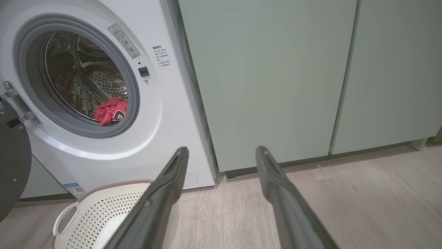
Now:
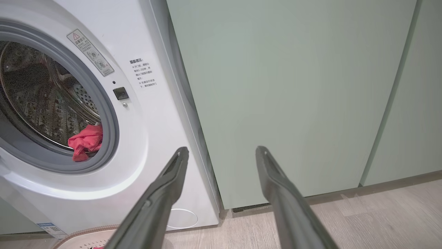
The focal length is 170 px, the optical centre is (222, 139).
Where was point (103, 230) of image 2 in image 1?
[122, 185]
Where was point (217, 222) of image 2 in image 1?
[213, 183]
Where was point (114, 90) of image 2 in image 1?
[139, 69]
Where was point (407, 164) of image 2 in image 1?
[367, 136]
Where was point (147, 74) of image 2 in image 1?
[164, 57]
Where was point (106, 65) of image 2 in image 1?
[134, 50]
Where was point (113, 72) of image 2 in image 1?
[139, 55]
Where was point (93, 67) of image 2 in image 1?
[125, 51]
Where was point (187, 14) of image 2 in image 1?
[193, 15]
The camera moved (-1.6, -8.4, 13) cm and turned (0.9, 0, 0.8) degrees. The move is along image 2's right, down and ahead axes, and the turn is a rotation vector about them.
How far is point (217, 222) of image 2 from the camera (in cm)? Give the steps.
In image 1: (213, 183)
Lens distortion: small
Corrected for the turn = (213, 183) rotated by (-0.9, 0, -0.8) degrees = (214, 186)
Disparity in y = 186 - 222 = -36 px
Pixels from centre = 186 - 139 = 47 px
Depth = (focal length * move down - pixels from centre * move ahead) / disparity = (170 * (-8.4) - 47 * 13) / (-36) = (-1428 - 611) / (-36) = -2039 / (-36) = 56.6 cm
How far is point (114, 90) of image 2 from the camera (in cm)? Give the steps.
In image 1: (139, 69)
Lens distortion: small
Corrected for the turn = (139, 69) rotated by (-0.9, 0, -0.8) degrees = (139, 73)
Disparity in x = 139 - 114 = 25 px
Pixels from centre = 139 - 222 = -83 px
Depth = (focal length * move right - pixels from centre * move ahead) / disparity = (170 * (-1.6) - (-83) * 13) / 25 = (-272 - (-1079)) / 25 = 807 / 25 = 32.3 cm
